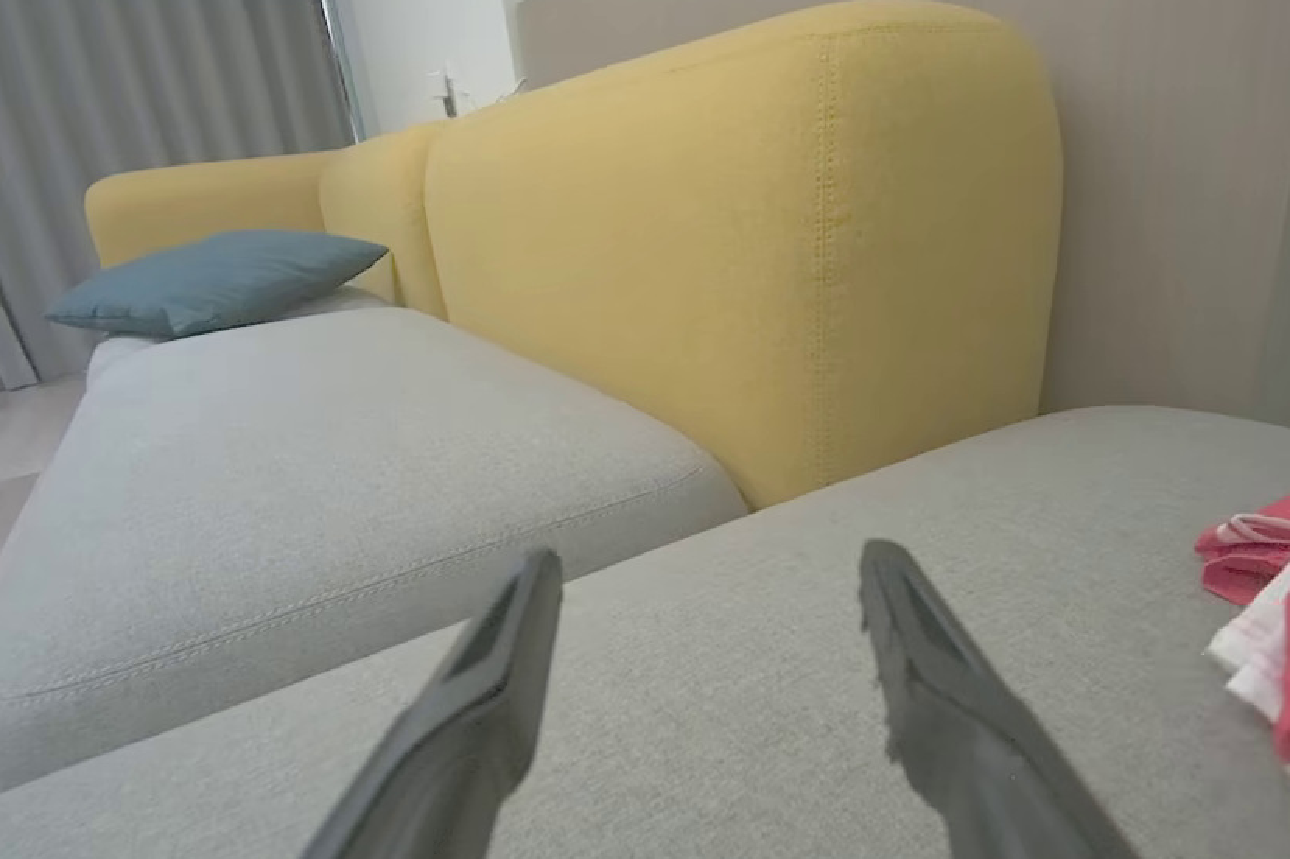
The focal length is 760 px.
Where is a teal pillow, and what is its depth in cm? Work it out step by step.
Pixel: (218, 283)
Edge pixels: (47, 316), (384, 249)
Size in the image = √((384 - 47)² + (316 - 249)²) = 344 px
True size ≈ 66.2 cm
Distance = focal length · true size / size in the image = 760 · 66.2 / 344 = 146.3 cm
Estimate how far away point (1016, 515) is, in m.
0.41
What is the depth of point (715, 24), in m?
1.06
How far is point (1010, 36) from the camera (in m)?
0.62
